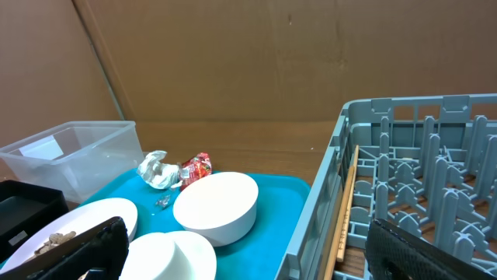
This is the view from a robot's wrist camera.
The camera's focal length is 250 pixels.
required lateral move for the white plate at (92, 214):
left
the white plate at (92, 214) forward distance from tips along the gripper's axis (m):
0.27
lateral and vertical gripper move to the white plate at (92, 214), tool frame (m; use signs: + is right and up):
[-0.27, -0.23]
